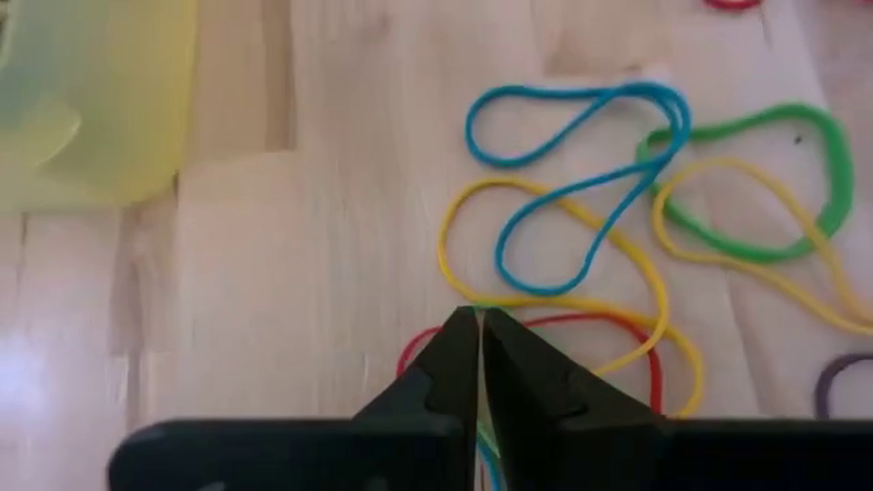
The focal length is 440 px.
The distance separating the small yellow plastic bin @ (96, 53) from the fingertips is one hundred twenty-one millimetres.
